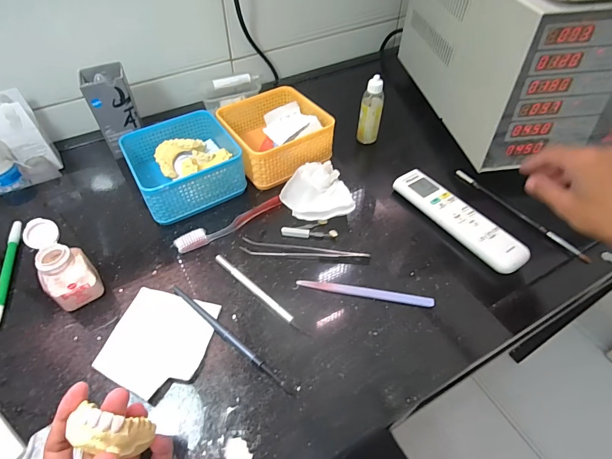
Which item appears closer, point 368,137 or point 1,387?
point 1,387

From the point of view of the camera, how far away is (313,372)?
0.33 metres

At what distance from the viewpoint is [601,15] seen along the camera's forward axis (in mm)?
373

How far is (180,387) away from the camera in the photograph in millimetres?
316

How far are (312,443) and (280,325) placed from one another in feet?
0.34

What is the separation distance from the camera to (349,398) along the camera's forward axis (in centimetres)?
31.4

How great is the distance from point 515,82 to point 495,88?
1.13 inches

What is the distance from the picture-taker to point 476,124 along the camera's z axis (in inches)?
18.72

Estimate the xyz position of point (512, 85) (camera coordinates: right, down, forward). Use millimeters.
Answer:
(235, -166, 404)

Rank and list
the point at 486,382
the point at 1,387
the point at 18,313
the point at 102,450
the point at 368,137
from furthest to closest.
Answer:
the point at 486,382 → the point at 368,137 → the point at 18,313 → the point at 1,387 → the point at 102,450

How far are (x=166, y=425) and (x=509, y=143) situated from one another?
1.651 ft

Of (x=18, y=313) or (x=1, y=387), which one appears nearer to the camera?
(x=1, y=387)

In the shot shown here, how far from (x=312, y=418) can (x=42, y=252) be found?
0.963 ft

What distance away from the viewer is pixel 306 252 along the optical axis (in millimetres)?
412

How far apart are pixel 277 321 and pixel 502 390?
998 millimetres

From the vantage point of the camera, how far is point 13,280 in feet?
1.25

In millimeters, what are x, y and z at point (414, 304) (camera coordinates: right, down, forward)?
(110, 76, 369)

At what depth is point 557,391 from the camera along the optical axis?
3.400 feet

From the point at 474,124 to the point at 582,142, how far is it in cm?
14.0

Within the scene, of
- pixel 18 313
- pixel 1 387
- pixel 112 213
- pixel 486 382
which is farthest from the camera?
pixel 486 382

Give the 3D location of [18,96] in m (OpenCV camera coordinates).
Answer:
(-0.401, -0.185, 0.457)

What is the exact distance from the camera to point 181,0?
667 mm

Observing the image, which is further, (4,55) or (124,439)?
(4,55)
